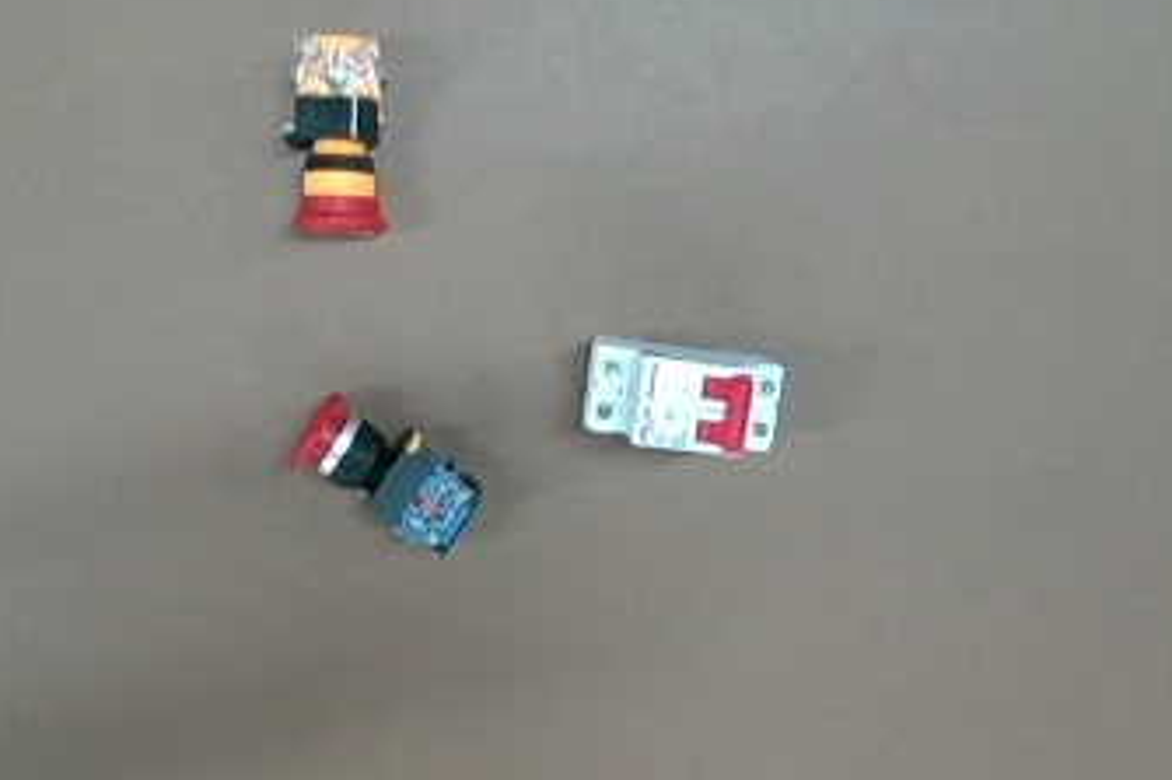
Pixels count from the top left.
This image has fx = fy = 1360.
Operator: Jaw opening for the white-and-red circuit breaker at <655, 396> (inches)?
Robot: around 1.6 in
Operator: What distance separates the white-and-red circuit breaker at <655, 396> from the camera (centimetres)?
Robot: around 53.1 cm
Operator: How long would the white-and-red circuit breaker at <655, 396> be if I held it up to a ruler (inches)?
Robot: around 3.1 in
